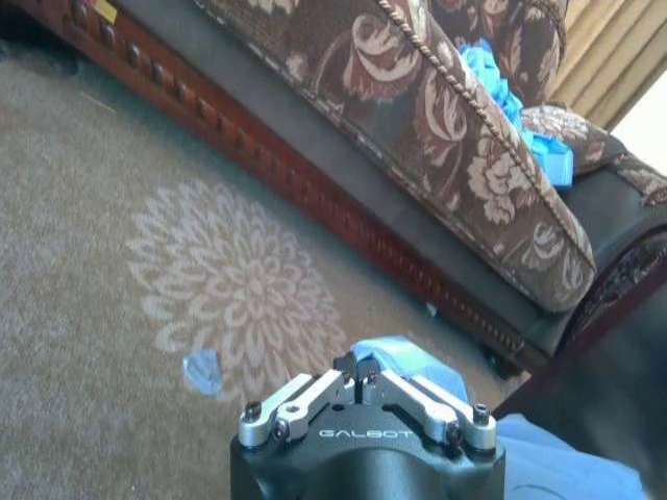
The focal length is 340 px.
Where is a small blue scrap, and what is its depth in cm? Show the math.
Position in the image: (200, 364)
Edges: (184, 376), (219, 370)
Size in the image = √((219 - 184)² + (376 - 370)²) = 36 px
True size ≈ 4.8 cm
Depth = focal length · true size / size in the image = 340 · 4.8 / 36 = 45.3 cm
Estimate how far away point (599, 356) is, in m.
0.59
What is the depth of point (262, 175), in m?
0.70
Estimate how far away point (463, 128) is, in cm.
67.1
